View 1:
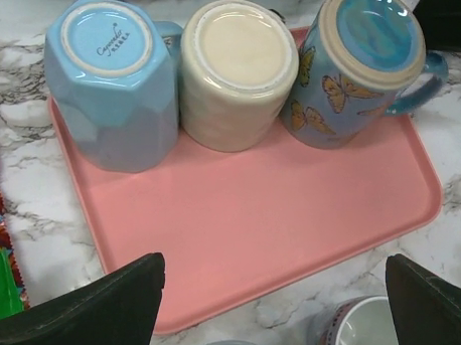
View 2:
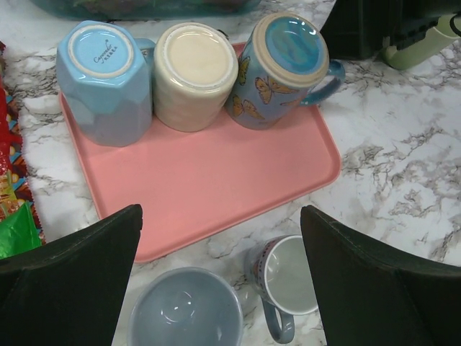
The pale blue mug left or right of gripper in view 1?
Left.
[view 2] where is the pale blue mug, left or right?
Left.
